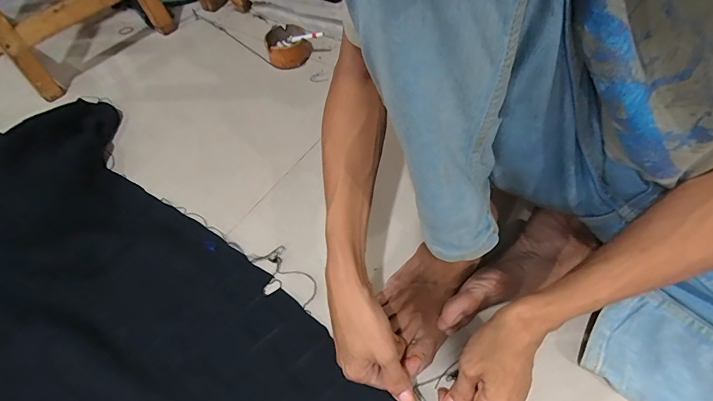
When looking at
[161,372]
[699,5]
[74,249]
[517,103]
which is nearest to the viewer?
[699,5]

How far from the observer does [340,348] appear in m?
0.386

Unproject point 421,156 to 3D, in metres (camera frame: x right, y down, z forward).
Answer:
(0.047, -0.032, 0.283)

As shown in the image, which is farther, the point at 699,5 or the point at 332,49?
the point at 332,49

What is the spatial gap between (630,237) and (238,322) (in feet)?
1.391

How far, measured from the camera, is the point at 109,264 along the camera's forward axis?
51.6cm

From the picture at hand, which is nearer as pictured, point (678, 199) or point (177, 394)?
point (678, 199)

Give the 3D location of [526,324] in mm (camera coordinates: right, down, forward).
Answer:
(155, 114, 358)

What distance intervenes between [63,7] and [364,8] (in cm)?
75.8

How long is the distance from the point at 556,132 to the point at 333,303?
0.843 feet

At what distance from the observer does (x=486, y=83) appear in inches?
10.22

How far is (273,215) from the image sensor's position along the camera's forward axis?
569mm

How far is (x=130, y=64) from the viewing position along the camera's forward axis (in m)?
0.829

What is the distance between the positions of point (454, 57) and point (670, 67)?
150mm

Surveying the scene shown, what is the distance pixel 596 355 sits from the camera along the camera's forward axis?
0.407m

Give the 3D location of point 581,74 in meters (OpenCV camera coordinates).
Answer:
(0.173, -0.097, 0.301)

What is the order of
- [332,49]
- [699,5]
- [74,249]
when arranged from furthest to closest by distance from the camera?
[332,49], [74,249], [699,5]

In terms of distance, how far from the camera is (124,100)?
0.750 m

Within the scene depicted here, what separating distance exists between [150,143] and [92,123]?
0.318 ft

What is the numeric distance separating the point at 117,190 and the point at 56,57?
42.8cm

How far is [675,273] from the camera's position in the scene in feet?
1.016

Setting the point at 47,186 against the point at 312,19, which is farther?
the point at 312,19

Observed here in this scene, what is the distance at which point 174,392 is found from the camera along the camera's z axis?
0.435 meters
